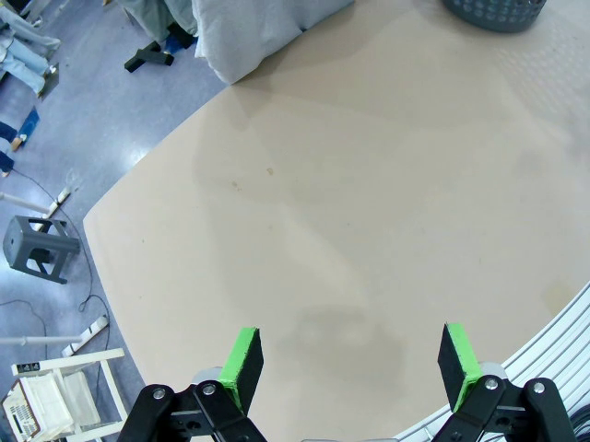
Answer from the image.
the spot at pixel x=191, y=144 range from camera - 53.2 centimetres
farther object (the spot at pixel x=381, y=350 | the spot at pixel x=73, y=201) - the spot at pixel x=73, y=201
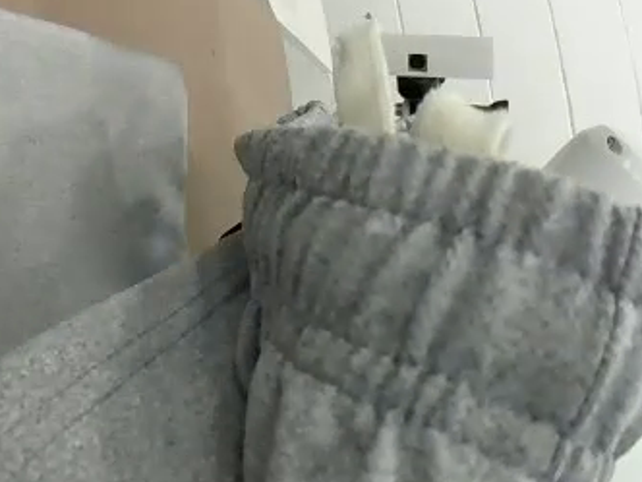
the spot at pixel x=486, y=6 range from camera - 163.4 centimetres
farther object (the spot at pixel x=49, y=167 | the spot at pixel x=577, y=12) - the spot at pixel x=577, y=12
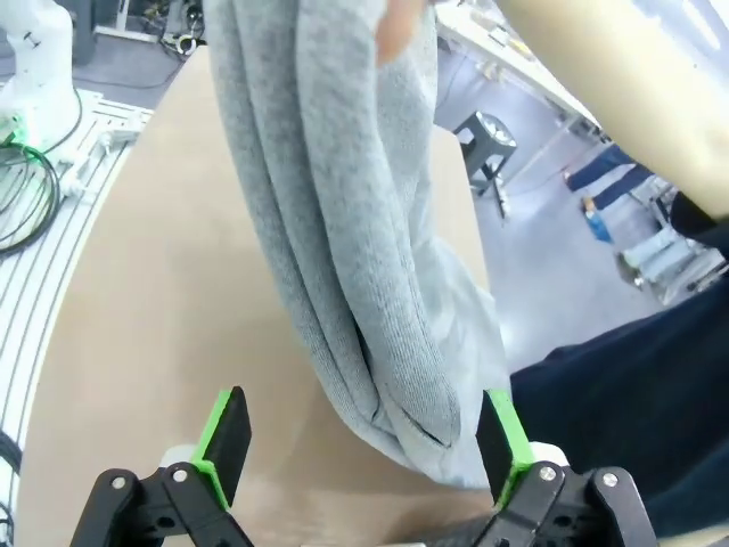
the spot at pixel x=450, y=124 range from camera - 276.6 centimetres
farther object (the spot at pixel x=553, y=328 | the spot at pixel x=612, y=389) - the spot at pixel x=553, y=328
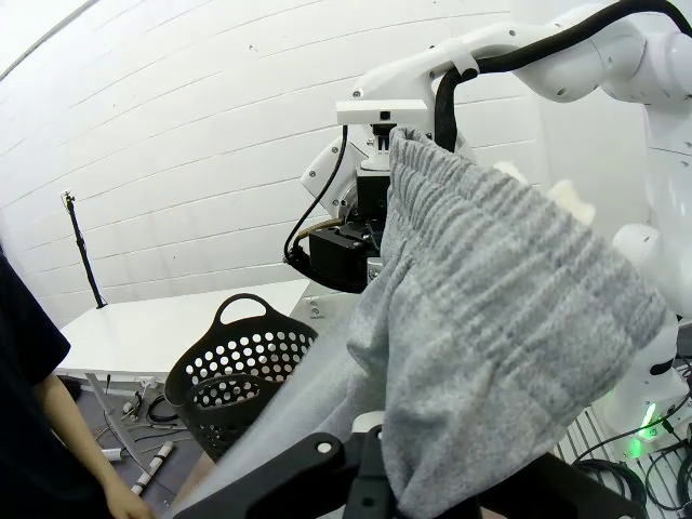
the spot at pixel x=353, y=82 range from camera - 158.7 centimetres
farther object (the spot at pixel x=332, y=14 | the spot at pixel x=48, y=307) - the spot at pixel x=48, y=307
